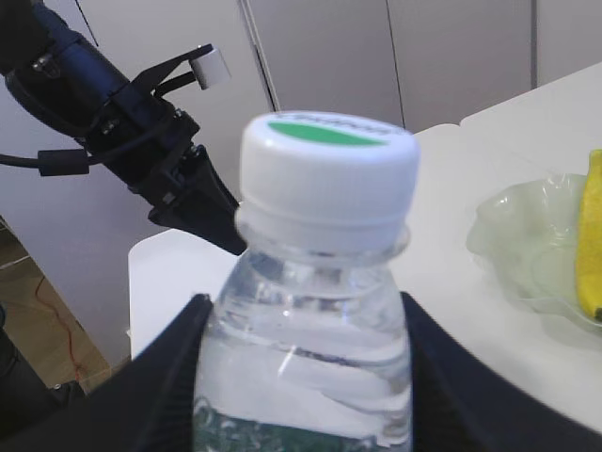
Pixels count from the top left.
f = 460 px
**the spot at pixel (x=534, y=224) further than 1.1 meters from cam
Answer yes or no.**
no

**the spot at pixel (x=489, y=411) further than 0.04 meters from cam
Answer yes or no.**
yes

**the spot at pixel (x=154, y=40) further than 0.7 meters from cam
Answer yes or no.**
yes

